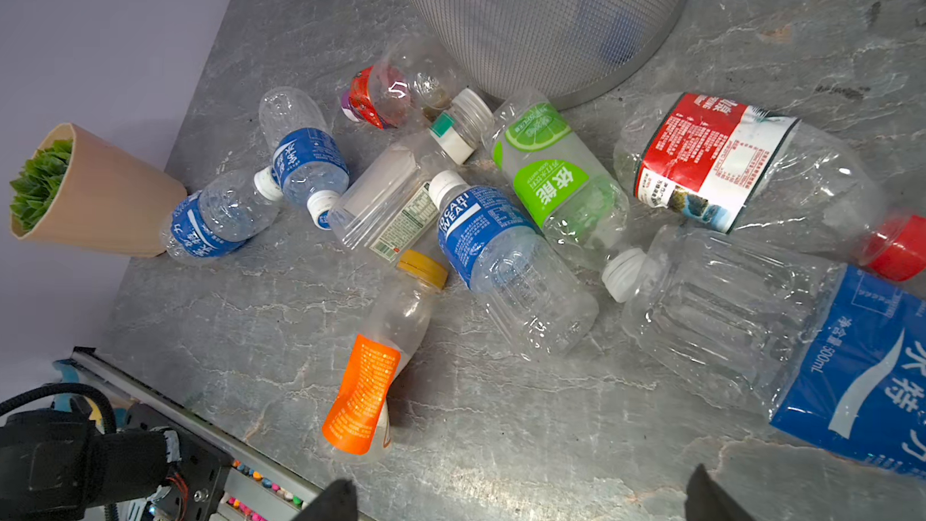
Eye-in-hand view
Which side of the red-label bottle at column 709, row 162, right or left, should a spoon go if it must sit between the red-label bottle at column 709, row 162 and the green-label bottle at column 552, row 174 in the picture?
left
Flicking between left and right images of a stereo camera here, which would appear to jump more: the green-label bottle at column 552, row 174 or the big blue-label bottle at column 895, row 379?
the big blue-label bottle
If you covered the half of the photo that does show the big blue-label bottle at column 895, row 379, which half would stay visible, left or right?
left
Someone ordered these by distance from the lens, farthest first: the big blue-label bottle at column 895, row 379, then the orange-label bottle at column 364, row 402. Is that correct or wrong?
wrong
The red-label bottle at column 709, row 162 would end up on which side, right or left, if the picture were turned through 180°?
left
To slide the green-label bottle at column 552, row 174 until it touches the big blue-label bottle at column 895, row 379, which way, right or left, must the green-label bottle at column 552, row 174 be pushed as seen in the image?
right
